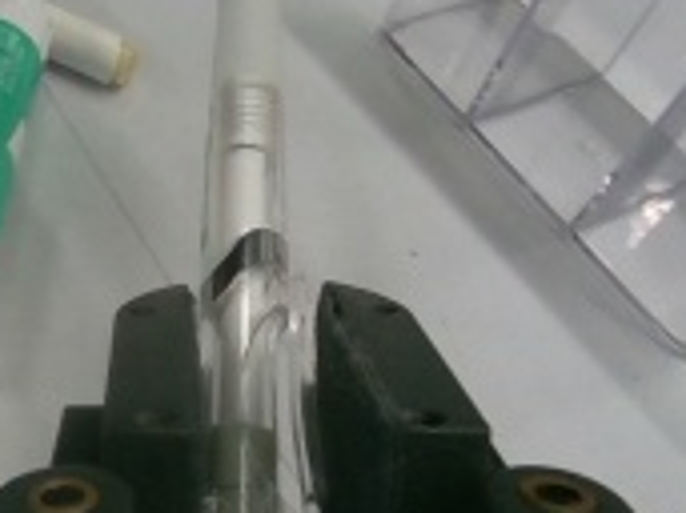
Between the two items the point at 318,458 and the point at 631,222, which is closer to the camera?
the point at 318,458

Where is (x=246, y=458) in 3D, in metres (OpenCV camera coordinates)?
(-0.009, 0.018, 0.078)

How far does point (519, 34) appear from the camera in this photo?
0.224 m

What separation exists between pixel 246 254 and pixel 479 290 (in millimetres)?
130

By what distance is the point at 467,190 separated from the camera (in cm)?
23.7

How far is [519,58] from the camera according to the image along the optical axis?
232 millimetres

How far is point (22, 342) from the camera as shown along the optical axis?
16.8 centimetres

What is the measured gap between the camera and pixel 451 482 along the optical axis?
2.80 inches

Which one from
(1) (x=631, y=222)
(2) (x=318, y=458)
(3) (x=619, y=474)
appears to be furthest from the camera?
(1) (x=631, y=222)

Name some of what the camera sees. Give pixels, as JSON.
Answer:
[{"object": "pen", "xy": [242, 134]}]

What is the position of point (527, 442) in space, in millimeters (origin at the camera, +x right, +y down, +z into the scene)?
(38, 40, 194)

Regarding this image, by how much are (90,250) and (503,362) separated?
0.316ft

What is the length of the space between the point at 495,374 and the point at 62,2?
151mm

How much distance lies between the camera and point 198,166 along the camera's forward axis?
0.215 meters

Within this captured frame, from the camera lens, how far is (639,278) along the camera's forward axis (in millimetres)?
227

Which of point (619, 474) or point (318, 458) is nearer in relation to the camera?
point (318, 458)

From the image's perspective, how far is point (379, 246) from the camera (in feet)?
0.706

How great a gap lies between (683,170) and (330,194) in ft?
0.254
